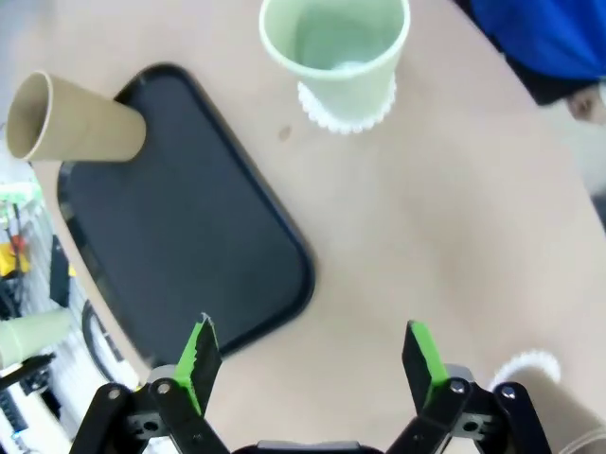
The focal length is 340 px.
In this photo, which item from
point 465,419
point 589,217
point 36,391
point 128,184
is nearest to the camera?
point 465,419

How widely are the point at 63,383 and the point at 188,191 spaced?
0.692 metres

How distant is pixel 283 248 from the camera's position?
341mm

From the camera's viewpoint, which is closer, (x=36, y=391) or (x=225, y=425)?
(x=225, y=425)

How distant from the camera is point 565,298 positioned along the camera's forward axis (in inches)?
11.53

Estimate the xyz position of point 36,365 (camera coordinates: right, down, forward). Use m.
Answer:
(-0.535, 0.255, 0.490)

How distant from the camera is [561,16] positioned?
25.6 centimetres

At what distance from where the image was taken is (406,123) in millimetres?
311

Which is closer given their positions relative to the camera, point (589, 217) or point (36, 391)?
point (589, 217)

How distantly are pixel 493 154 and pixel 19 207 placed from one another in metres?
0.872

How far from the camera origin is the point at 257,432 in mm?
381

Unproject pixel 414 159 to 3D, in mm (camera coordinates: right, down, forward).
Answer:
(101, -73, 313)

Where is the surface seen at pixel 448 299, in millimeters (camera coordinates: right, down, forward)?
(140, 63, 320)

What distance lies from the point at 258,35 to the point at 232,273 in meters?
0.262

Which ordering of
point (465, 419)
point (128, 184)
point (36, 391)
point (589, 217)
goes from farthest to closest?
point (36, 391), point (128, 184), point (589, 217), point (465, 419)

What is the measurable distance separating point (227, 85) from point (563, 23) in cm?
40.3

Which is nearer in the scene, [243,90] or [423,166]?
[423,166]

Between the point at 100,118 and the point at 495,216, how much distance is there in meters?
0.398

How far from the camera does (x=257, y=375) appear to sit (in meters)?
0.369

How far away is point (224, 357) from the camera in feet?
1.213

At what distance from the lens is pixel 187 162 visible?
0.354 meters

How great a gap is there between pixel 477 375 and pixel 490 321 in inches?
2.51

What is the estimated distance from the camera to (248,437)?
38.4 cm
